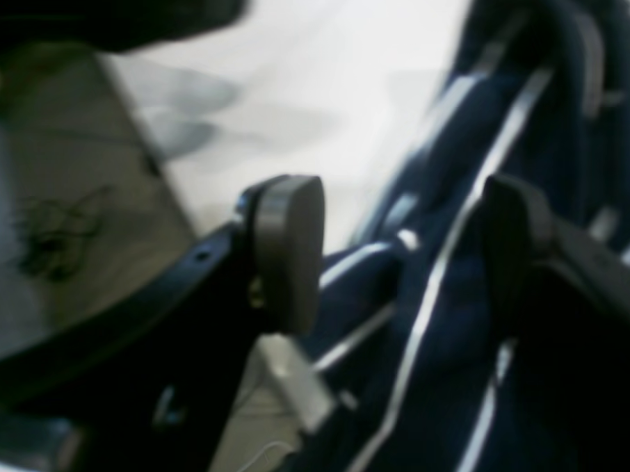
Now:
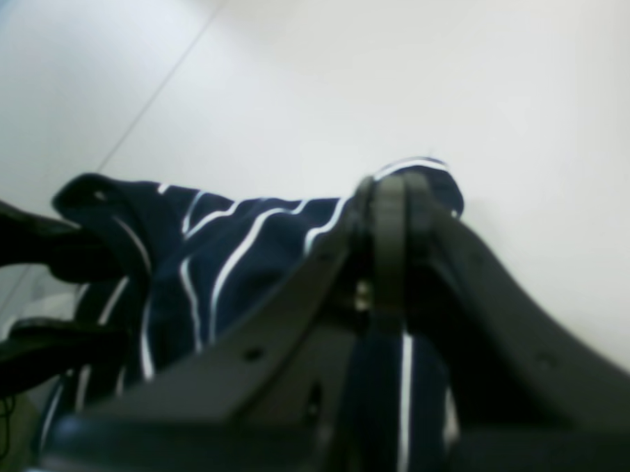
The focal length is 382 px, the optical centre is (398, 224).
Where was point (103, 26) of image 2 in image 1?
out of view
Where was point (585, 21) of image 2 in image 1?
out of view
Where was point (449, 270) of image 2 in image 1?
on the gripper
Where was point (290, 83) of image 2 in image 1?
out of view
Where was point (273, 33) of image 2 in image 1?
out of view
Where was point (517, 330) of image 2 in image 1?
on the gripper
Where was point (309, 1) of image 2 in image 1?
out of view
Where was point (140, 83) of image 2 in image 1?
out of view
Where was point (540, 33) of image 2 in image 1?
out of view
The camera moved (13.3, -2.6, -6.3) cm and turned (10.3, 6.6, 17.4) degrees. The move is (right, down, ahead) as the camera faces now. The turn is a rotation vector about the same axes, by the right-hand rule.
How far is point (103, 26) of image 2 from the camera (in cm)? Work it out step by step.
Same point in image 1: out of view, so can't triangulate
Estimated depth ~ 33.4 cm
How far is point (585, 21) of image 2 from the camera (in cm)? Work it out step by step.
Same point in image 1: out of view, so can't triangulate
Estimated depth ~ 23.4 cm
